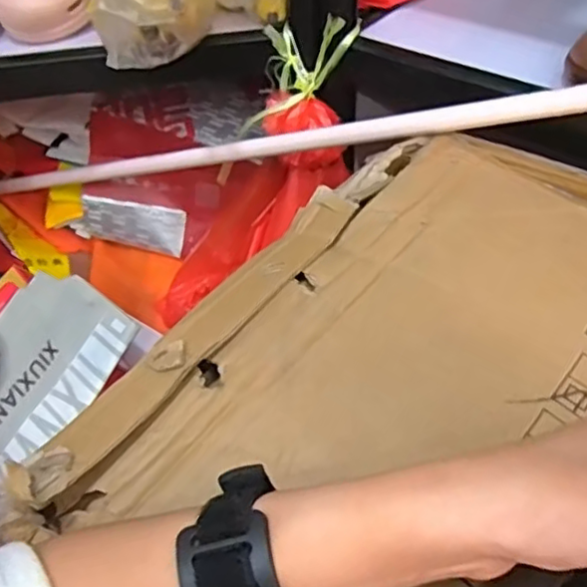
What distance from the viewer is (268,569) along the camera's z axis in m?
0.225

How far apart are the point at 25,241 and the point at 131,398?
0.599 metres

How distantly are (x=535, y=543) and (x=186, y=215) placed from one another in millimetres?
660

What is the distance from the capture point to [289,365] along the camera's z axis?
378 millimetres

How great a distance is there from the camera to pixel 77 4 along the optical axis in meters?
0.610

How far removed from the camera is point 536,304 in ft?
1.370

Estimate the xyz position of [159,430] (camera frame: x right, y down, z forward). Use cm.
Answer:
(-7.5, 7.6, 35.5)

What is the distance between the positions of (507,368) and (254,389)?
151 mm

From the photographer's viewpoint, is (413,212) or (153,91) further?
(153,91)

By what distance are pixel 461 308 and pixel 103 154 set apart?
0.543 metres

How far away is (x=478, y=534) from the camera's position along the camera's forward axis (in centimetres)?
21.1

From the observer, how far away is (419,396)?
369 millimetres

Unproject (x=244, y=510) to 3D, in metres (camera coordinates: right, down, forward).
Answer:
(-0.018, 0.080, 0.235)

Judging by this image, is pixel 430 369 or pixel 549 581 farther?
pixel 430 369

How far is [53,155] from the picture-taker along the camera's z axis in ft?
2.880

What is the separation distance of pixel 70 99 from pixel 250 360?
0.596 metres

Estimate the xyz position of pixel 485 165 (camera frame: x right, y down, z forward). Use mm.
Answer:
(150, -100, 507)

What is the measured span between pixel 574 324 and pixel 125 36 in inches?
17.47

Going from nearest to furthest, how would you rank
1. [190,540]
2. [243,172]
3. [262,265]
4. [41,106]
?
[190,540] → [262,265] → [243,172] → [41,106]

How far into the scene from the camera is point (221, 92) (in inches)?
30.36

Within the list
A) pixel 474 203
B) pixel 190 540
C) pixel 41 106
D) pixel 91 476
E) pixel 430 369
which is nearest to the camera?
pixel 190 540

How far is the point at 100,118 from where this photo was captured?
2.559 feet

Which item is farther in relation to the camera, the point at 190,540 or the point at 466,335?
the point at 466,335
